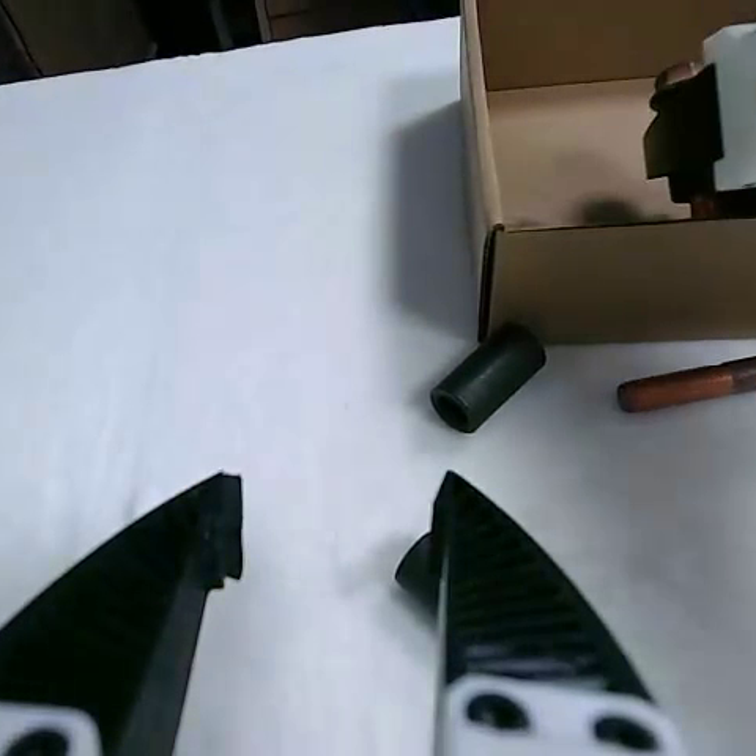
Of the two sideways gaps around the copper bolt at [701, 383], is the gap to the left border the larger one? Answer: yes
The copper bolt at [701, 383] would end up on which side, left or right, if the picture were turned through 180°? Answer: left
